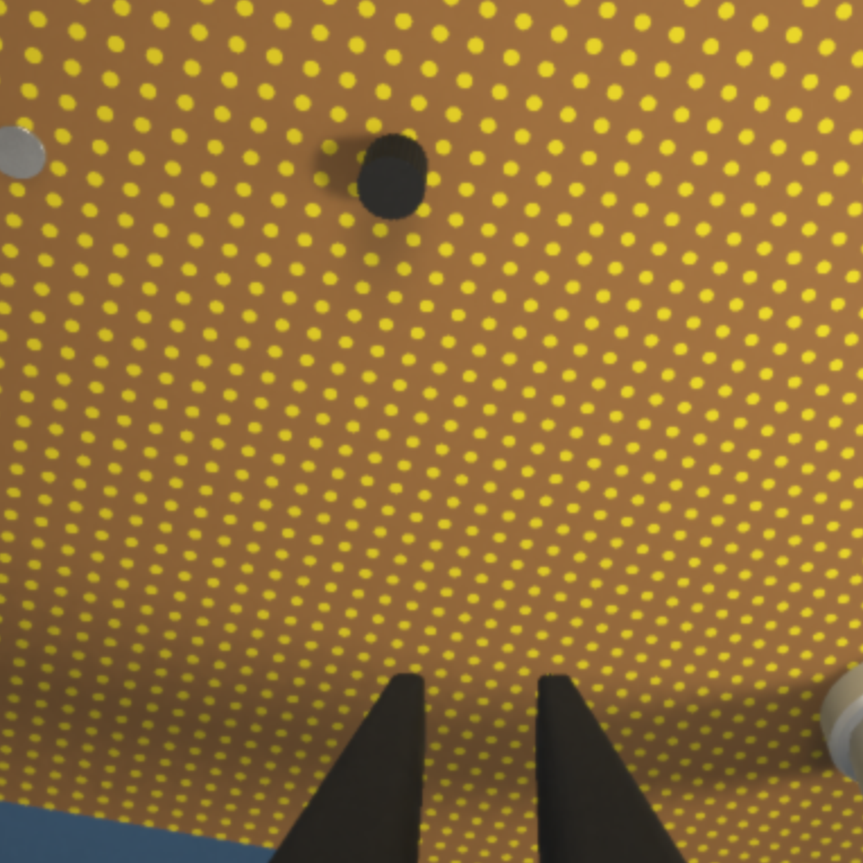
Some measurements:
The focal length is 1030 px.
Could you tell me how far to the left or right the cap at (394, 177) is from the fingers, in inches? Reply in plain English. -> For the fingers to line up with the cap at (394, 177), the hand should shift 1.4 inches left.
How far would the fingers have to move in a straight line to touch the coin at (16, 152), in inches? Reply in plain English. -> The distance separating the coin at (16, 152) from the fingertips is 13.6 inches.
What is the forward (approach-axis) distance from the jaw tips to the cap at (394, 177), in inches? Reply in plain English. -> Along where the gripper points, the separation between its tips and the cap at (394, 177) is 10.6 inches.
